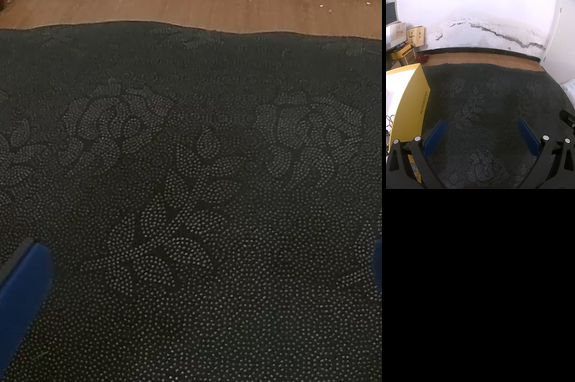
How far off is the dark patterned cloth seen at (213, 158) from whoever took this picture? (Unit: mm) 299 mm
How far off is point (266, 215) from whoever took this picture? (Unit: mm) 269 mm
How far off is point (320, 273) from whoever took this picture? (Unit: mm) 242 mm
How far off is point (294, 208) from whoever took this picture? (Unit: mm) 271 mm
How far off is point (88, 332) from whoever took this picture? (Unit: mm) 230 mm
